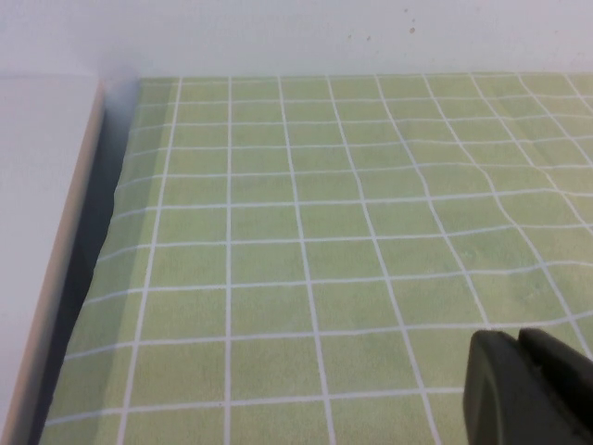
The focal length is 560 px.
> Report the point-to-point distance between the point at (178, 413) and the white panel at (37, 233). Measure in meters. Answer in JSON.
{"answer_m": 0.188}
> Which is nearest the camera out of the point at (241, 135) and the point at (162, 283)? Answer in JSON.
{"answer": "point at (162, 283)"}
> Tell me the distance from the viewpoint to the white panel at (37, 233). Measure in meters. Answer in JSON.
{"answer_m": 0.393}
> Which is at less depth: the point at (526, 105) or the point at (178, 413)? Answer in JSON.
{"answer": "point at (178, 413)"}
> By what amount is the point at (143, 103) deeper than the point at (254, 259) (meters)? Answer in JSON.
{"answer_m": 0.169}
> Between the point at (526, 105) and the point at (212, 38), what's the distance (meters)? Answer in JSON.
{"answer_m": 0.315}
